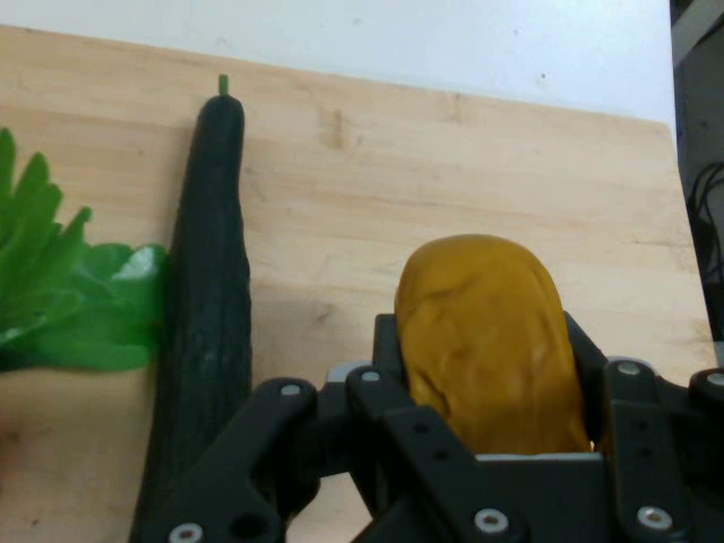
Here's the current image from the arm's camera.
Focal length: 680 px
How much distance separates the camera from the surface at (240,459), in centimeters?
11.7cm
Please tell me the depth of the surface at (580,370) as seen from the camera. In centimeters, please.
15.9cm
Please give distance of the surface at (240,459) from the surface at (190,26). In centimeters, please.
30.9cm
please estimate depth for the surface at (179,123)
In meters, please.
0.325m
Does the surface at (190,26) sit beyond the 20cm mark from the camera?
yes
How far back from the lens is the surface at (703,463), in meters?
0.137m
